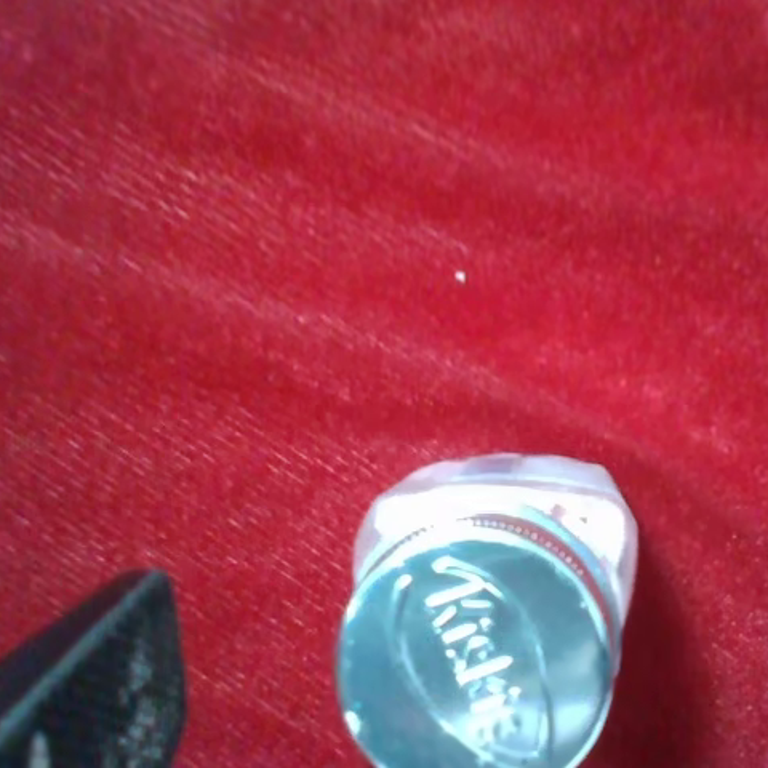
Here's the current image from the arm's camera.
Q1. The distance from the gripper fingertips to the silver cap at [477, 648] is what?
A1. Around 1.6cm.

